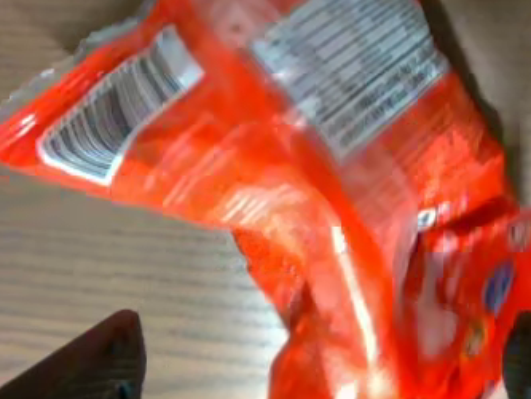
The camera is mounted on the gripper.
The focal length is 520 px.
In camera coordinates, the bag located at (260, 114) has a depth of 11.2 cm.
For the fingers to line up with the bag located at (260, 114), the hand should shift 1.2 cm left.
